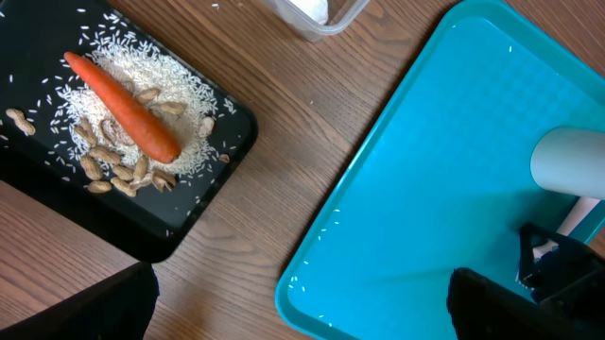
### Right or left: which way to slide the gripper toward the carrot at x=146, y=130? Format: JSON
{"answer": "left"}

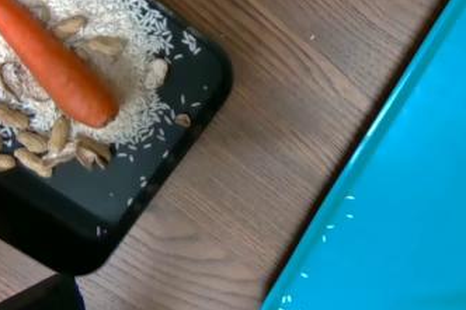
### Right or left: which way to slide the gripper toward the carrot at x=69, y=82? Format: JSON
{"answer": "left"}

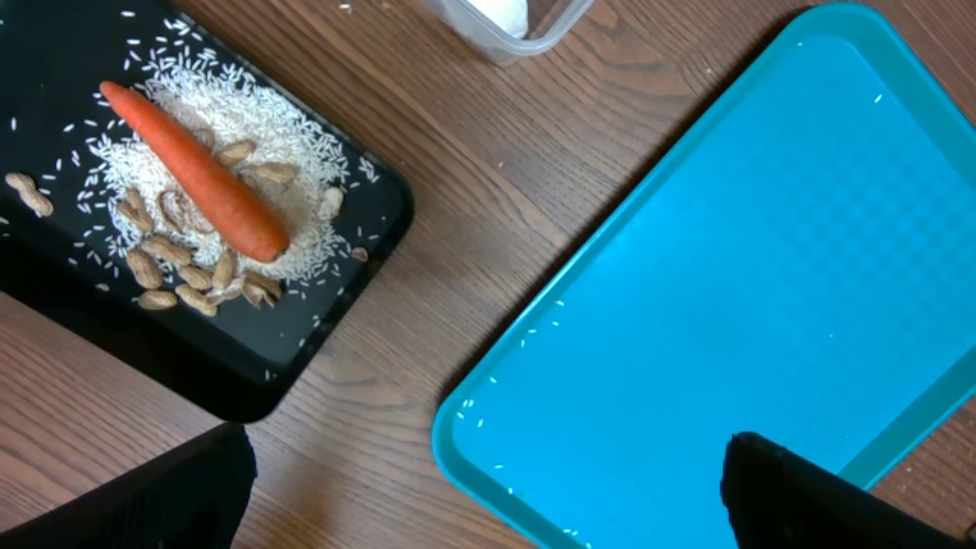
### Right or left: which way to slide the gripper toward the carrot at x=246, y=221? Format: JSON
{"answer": "left"}

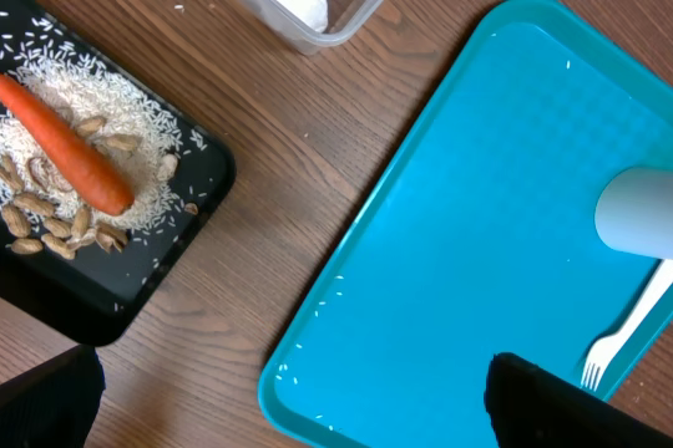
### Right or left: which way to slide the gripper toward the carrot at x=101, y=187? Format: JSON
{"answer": "left"}

